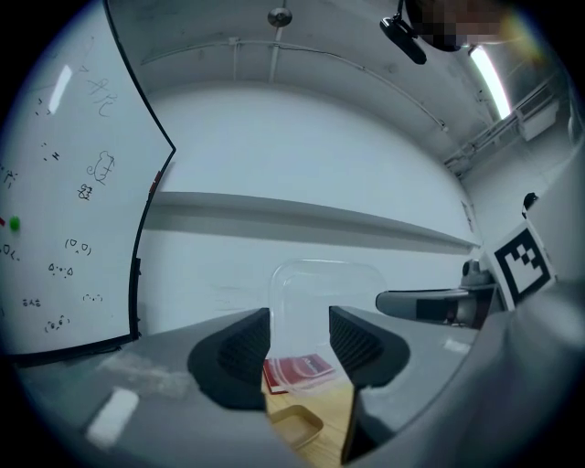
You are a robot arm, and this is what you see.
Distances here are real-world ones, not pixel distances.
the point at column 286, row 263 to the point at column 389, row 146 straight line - 141.9 centimetres
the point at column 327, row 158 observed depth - 74.5 centimetres
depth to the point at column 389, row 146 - 102.2 centimetres
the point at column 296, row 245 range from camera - 72.1 centimetres
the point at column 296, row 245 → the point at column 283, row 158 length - 47.2 centimetres
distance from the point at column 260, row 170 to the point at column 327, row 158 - 40.8 centimetres
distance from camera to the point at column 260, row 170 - 62.1 centimetres
